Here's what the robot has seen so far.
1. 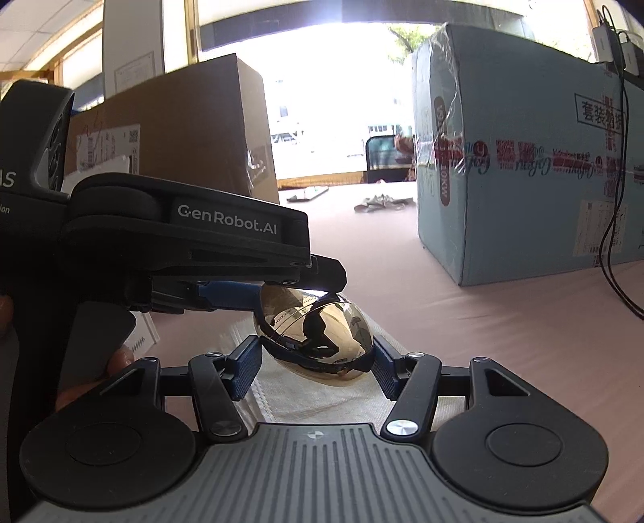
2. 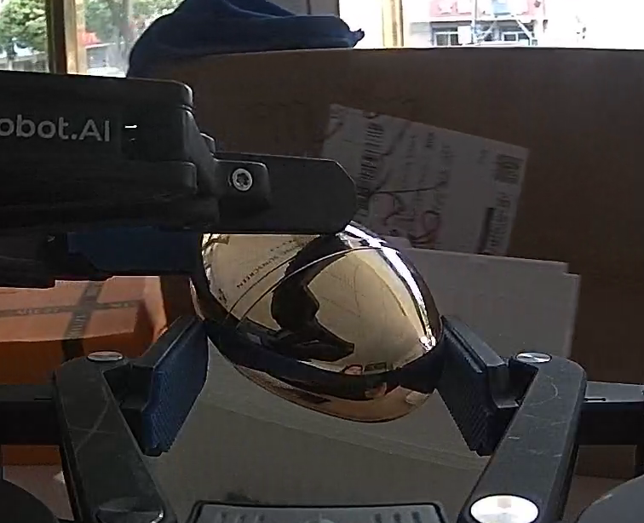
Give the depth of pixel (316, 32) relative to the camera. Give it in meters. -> 0.455m
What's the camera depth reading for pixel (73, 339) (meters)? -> 0.416m
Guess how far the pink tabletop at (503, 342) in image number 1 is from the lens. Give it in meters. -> 0.213m
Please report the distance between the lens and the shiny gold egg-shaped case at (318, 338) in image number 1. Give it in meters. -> 0.124m
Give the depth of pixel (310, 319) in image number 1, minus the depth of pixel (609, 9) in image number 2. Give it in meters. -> -2.971m
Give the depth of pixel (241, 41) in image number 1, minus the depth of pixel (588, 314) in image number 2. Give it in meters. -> 2.417m
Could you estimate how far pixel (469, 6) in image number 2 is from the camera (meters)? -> 3.374m
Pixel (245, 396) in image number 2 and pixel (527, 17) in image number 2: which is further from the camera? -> pixel (527, 17) in image number 2
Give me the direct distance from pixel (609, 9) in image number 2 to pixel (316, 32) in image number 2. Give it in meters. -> 3.330m
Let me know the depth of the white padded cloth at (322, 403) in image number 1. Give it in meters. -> 0.193m
